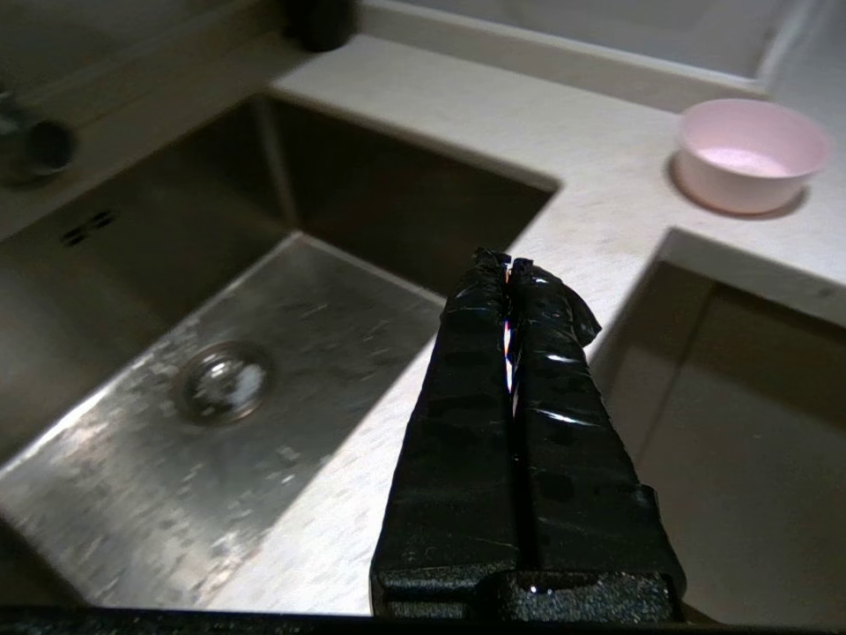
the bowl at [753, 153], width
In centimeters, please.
11.6 cm or so.
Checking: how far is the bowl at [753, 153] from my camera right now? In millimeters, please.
About 536 mm.
